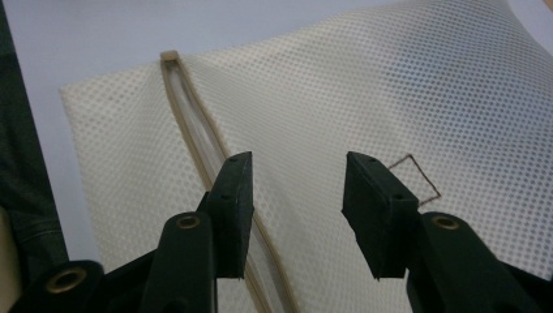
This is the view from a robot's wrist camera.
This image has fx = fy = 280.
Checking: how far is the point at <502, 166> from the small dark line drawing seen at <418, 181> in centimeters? Roughly 5.6 cm.
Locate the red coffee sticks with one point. I'd need a view that shows the red coffee sticks, and this one doesn't.
